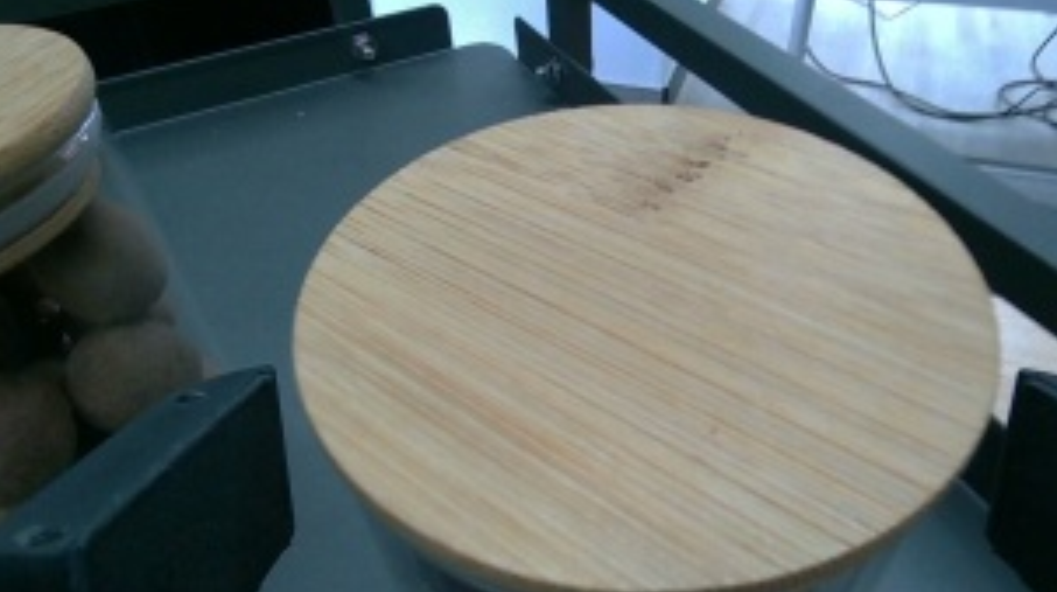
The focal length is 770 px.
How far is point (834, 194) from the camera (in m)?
0.080
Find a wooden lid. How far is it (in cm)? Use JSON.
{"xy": [645, 341], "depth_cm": 6.6}
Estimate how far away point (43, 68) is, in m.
0.109
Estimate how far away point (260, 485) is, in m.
0.083
